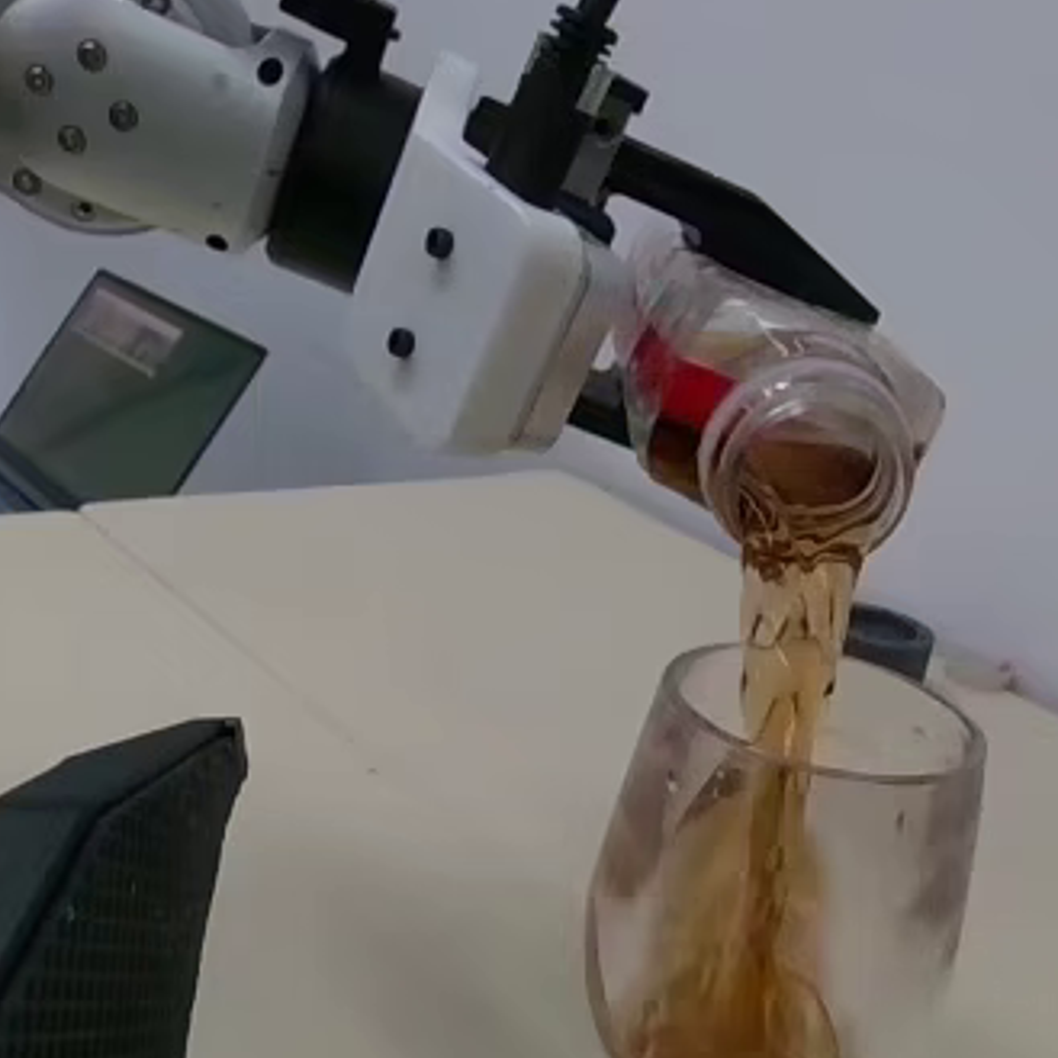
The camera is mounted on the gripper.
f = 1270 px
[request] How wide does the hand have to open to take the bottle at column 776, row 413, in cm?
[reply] 4 centimetres
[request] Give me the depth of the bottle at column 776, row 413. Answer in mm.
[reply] 221 millimetres
